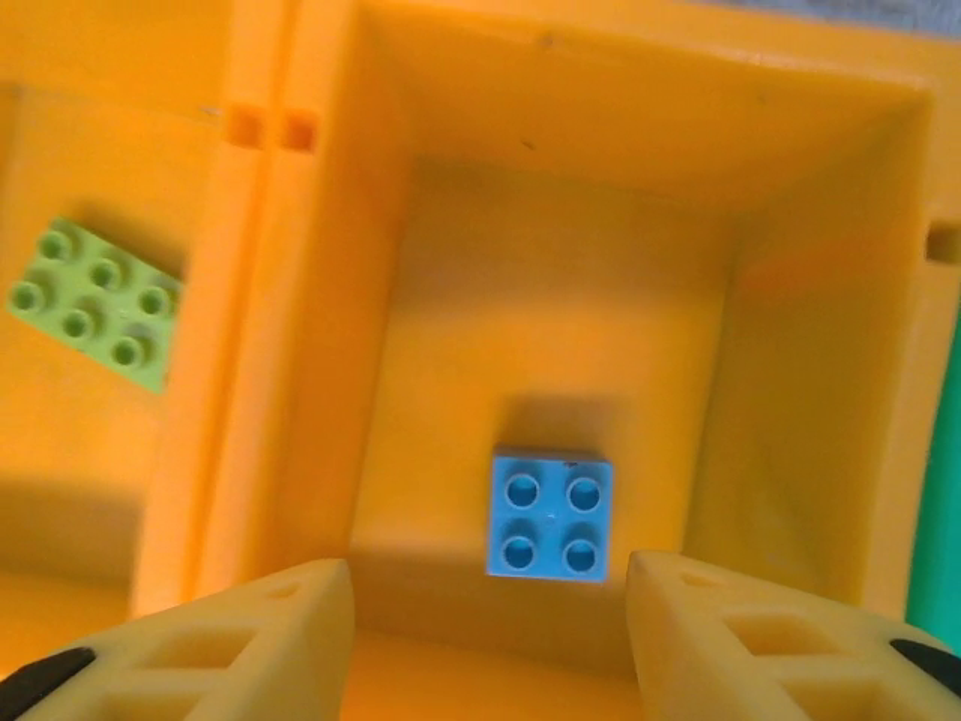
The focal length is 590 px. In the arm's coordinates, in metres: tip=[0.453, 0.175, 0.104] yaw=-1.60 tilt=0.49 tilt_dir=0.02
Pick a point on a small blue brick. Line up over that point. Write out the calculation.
Small blue brick: pixel (551, 514)
Going straight down, the gripper lands at: (493, 507)
Offset right in the image ≈ 0.015 m
Offset up in the image ≈ -0.003 m
Image right, in the arm's axes = (cos(yaw), sin(yaw)) = (cos(-1.60), sin(-1.60)) = (-0.029, -1.000)
Image up, in the arm's axes = (-sin(yaw), cos(yaw)) = (1.000, -0.029)
Move = offset right × image right + offset up × image up = 0.015 × (-0.029, -1.000) + (-0.003) × (1.000, -0.029) = (-0.003, -0.015) m
Target = tip + move = (0.453, 0.175) + (-0.003, -0.015) = (0.450, 0.160) m
Length of the move = √((-0.003)² + (-0.015)²) = 0.015 m
Already lined up (within 0.02 m)? 0.015 < 0.02, so yes
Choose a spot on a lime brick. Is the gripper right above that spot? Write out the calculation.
Lime brick: pixel (98, 305)
Going straight down, the gripper lands at: (493, 507)
Offset right in the image ≈ -0.112 m
Offset up in the image ≈ 0.056 m
Image right, in the arm's axes = (cos(yaw), sin(yaw)) = (cos(-1.60), sin(-1.60)) = (-0.029, -1.000)
Image up, in the arm's axes = (-sin(yaw), cos(yaw)) = (1.000, -0.029)
Move = offset right × image right + offset up × image up = -0.112 × (-0.029, -1.000) + 0.056 × (1.000, -0.029) = (0.059, 0.110) m
Target = tip + move = (0.453, 0.175) + (0.059, 0.110) = (0.512, 0.285) m
Length of the move = √(0.059² + 0.110²) = 0.125 m
Lined up (within 0.02 m)? 0.125 ≥ 0.02, so no
